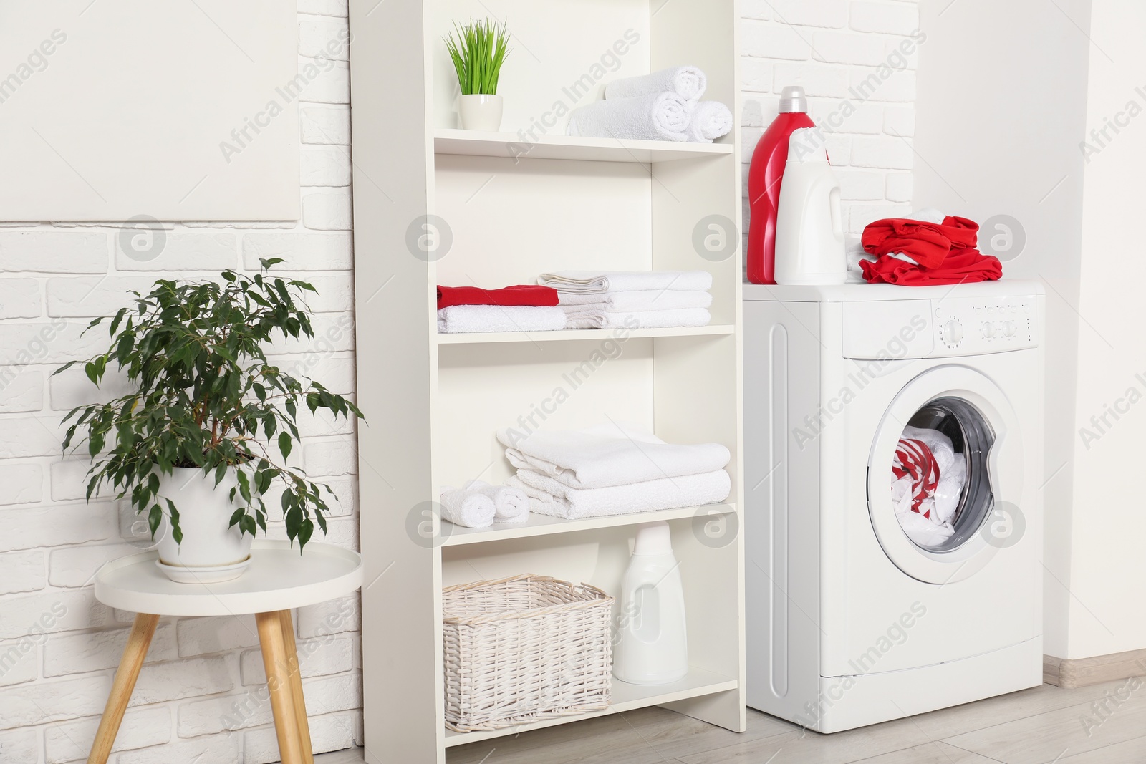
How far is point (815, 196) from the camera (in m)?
2.16
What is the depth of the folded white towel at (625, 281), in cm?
195.5
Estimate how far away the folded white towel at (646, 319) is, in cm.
194.4
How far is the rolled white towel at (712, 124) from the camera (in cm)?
197.6
